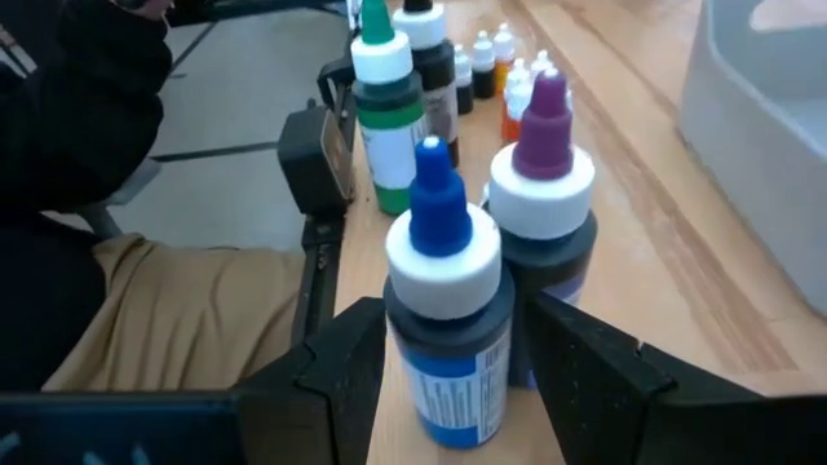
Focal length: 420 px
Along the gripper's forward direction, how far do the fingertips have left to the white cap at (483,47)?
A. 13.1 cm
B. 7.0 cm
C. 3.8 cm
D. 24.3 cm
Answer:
D
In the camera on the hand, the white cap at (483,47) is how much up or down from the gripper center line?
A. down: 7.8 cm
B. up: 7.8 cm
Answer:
B
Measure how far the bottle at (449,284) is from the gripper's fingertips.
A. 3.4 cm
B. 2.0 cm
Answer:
B
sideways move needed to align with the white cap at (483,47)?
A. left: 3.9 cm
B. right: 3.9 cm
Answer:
B
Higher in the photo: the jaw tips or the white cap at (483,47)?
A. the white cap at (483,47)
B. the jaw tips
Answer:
A
